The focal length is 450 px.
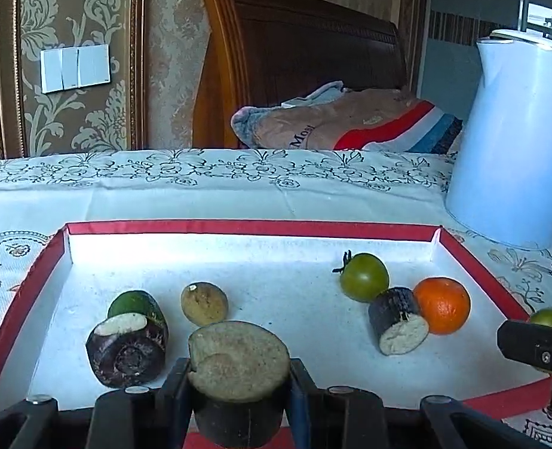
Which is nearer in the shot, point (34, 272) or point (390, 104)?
point (34, 272)

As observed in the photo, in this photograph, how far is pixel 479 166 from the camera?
0.462 m

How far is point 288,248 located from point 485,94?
0.295 metres

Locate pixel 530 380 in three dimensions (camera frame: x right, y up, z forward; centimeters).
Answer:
(17.2, -9.9, 25.1)

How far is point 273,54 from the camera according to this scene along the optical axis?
1.341 metres

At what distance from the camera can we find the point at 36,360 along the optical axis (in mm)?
223

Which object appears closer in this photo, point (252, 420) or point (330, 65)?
point (252, 420)

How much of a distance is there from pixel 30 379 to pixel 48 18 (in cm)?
79.4

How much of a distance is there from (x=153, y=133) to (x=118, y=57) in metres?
0.271

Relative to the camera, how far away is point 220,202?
17.87 inches

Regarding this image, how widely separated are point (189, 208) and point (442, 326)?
0.873 feet

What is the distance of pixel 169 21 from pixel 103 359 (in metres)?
1.094

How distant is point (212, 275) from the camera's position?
1.070ft

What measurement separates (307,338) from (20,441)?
222 millimetres

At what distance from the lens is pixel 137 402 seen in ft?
0.314

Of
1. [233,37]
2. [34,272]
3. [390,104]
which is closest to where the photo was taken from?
[34,272]

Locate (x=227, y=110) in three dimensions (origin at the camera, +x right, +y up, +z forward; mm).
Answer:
(-130, 314, 1206)

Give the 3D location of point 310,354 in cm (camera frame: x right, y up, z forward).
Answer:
(2.2, -7.8, 26.2)

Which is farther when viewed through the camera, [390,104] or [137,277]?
[390,104]

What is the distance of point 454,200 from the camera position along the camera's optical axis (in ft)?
1.647

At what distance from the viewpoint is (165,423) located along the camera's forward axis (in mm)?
95

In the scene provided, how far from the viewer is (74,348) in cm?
23.9

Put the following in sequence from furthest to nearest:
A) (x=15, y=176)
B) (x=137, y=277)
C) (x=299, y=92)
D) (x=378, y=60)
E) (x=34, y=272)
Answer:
(x=378, y=60), (x=299, y=92), (x=15, y=176), (x=137, y=277), (x=34, y=272)
